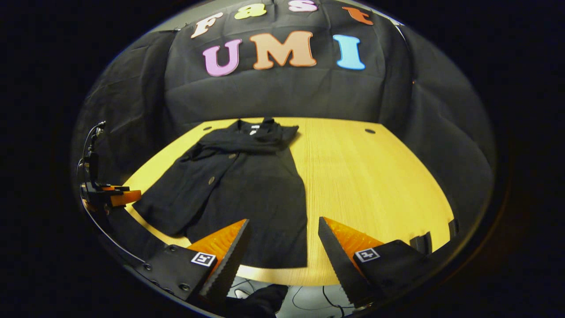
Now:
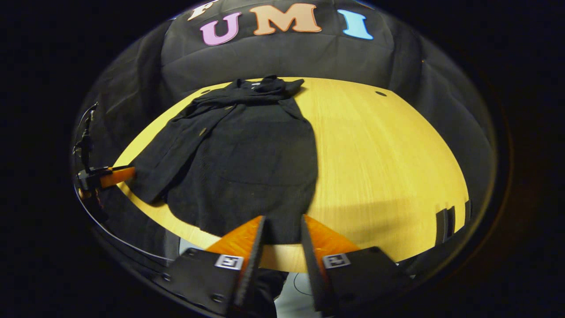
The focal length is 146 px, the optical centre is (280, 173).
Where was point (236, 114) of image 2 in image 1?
[239, 164]
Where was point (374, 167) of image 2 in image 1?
[354, 214]
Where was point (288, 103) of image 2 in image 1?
[284, 155]
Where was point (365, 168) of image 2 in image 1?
[345, 215]
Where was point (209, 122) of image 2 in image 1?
[217, 170]
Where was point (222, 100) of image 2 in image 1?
[226, 147]
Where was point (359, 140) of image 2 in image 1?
[344, 189]
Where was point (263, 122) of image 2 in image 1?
[263, 175]
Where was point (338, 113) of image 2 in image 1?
[327, 162]
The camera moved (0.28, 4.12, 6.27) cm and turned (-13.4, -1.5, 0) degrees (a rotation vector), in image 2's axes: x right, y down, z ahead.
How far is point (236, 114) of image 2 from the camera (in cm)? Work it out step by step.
Same point in image 1: (239, 164)
Lens distortion: too large to triangulate
Depth ≈ 31.5 cm
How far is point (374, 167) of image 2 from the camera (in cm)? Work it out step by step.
Same point in image 1: (354, 214)
Lens distortion: too large to triangulate
Depth ≈ 19.1 cm
